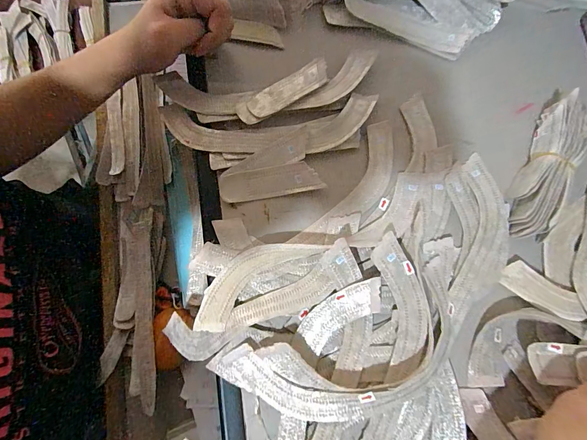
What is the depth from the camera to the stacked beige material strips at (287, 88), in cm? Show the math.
Edge pixels: (237, 116), (326, 66)
Actual span parallel to the image plane ≈ 10.2 cm
Span in pixels = √((326 - 237)² + (116 - 66)²) = 102 px
Focal length ≈ 310 px
Distance = focal length × actual span / span in pixels = 310 × 10.2 / 102 = 31.0 cm
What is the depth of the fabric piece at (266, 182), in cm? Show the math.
Edge pixels: (219, 189), (318, 176)
Actual span parallel to the image plane ≈ 9.4 cm
Span in pixels = √((318 - 219)² + (189 - 176)²) = 100 px
Distance = focal length × actual span / span in pixels = 310 × 9.4 / 100 = 29.1 cm
